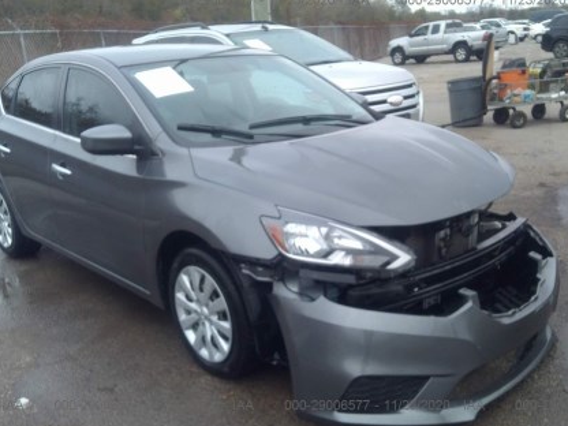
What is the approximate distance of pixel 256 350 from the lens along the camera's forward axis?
3507 millimetres

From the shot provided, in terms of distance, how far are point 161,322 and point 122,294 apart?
0.65 meters

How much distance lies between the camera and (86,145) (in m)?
3.91

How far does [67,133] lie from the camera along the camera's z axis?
4795 mm

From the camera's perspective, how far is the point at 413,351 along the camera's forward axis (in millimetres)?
2982

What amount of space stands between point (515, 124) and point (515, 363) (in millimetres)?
8169

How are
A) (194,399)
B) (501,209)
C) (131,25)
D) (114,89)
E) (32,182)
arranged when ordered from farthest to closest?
(131,25) → (501,209) → (32,182) → (114,89) → (194,399)

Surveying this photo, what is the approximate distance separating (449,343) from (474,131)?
8474 mm

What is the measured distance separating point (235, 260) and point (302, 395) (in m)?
0.68

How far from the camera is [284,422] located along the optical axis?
3.43 metres

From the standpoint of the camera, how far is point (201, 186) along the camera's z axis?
365 cm

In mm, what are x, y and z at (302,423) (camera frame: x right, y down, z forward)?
(86, 980, 3406)

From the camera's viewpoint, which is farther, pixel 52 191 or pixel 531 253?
pixel 52 191

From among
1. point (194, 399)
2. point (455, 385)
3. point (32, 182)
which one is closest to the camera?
point (455, 385)

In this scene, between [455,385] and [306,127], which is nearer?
[455,385]

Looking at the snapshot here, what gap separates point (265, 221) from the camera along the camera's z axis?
3.28 meters

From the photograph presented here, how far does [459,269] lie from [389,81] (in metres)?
5.88

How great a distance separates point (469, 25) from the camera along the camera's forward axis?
33283 millimetres

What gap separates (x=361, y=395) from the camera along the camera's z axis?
3.08 metres

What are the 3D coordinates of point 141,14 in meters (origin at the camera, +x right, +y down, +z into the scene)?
(-5.92, -8.22, 30.90)

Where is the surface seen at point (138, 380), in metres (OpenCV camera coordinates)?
(-0.78, 0.90, 3.93)

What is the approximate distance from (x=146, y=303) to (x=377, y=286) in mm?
2281

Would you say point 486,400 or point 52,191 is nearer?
point 486,400
